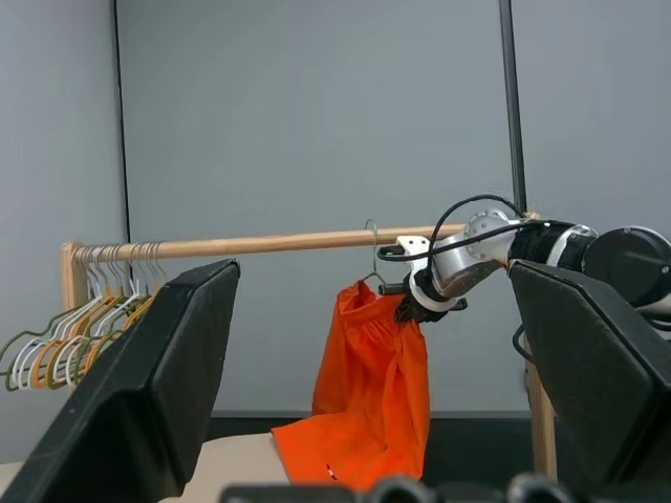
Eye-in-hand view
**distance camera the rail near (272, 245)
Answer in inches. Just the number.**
25.8

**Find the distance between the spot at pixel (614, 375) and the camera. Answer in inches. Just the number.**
2.6

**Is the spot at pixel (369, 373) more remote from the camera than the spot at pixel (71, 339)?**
Yep

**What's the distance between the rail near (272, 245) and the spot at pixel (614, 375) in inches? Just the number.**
23.9

